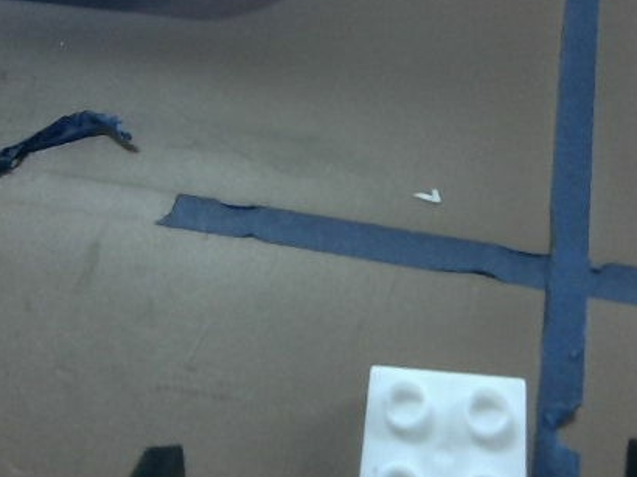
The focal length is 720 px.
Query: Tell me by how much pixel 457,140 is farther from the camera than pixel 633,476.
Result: 0.056 meters
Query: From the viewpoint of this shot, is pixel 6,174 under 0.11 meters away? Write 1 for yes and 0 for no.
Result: 0
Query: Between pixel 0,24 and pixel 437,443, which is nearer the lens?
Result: pixel 437,443
